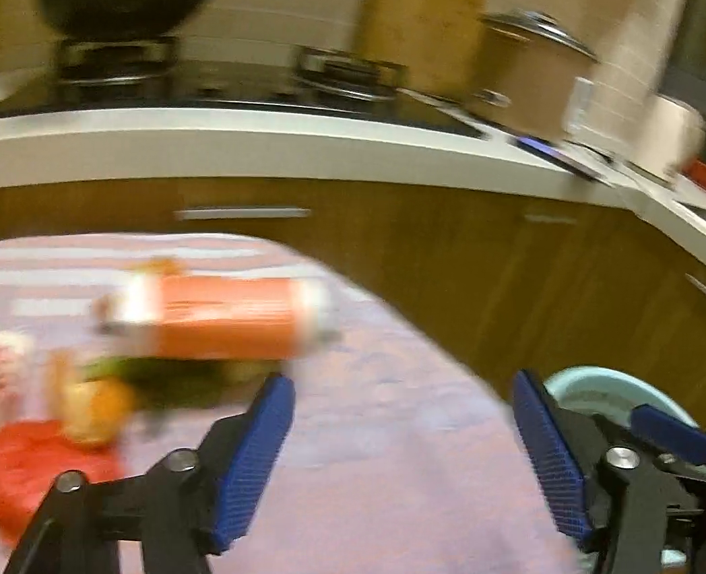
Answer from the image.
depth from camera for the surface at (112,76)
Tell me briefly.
Approximately 46.6 centimetres.
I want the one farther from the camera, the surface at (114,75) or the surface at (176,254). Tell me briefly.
The surface at (114,75), by depth.
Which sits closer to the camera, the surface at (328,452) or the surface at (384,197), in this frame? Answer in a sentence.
The surface at (328,452) is in front.
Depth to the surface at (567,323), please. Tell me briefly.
Estimated at 88.9 centimetres.
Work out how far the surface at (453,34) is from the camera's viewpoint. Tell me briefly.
Depth: 89.3 centimetres.
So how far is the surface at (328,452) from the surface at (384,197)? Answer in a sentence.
My estimate is 33.6 centimetres.
